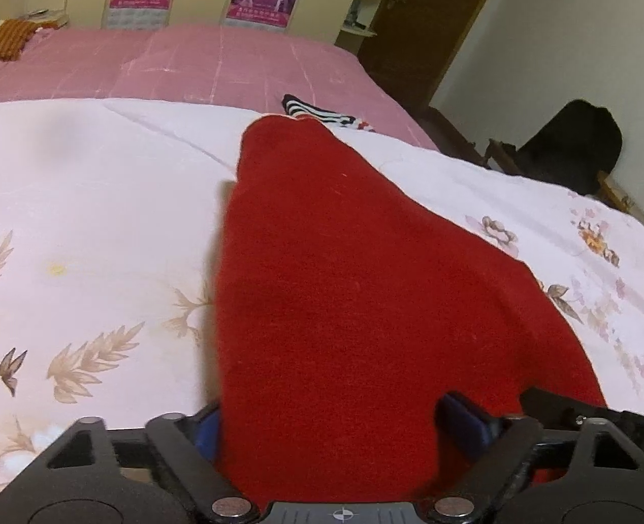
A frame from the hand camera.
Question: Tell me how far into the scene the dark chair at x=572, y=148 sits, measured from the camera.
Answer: 1.821 m.

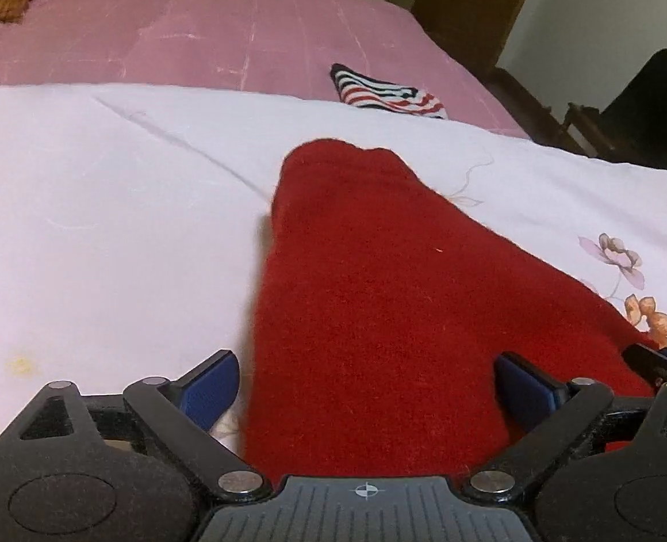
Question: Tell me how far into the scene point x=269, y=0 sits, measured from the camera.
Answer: 1.274 m.

